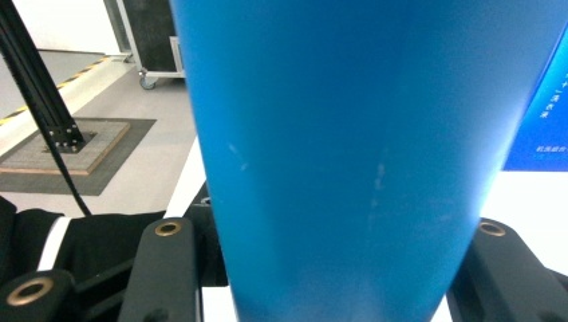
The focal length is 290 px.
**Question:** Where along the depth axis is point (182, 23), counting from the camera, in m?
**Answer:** 0.040

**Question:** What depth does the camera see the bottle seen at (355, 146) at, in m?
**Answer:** 0.041

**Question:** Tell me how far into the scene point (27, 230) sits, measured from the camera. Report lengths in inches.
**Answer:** 12.2

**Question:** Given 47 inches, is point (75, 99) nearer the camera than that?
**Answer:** no

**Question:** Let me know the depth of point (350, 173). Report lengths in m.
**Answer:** 0.043

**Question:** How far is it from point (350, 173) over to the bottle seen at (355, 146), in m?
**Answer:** 0.004

